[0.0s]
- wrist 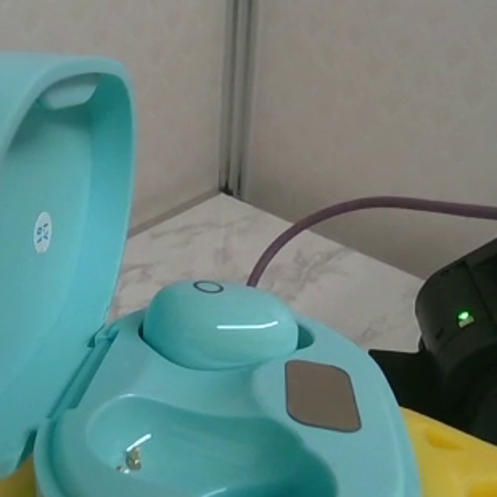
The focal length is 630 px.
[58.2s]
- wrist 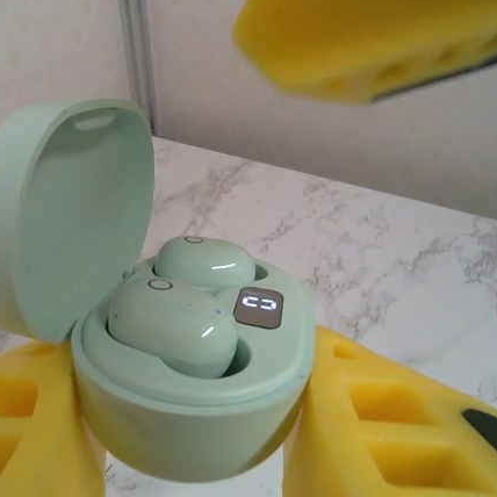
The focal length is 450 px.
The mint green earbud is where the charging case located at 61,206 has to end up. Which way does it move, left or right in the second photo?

right

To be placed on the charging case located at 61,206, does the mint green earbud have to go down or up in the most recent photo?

up

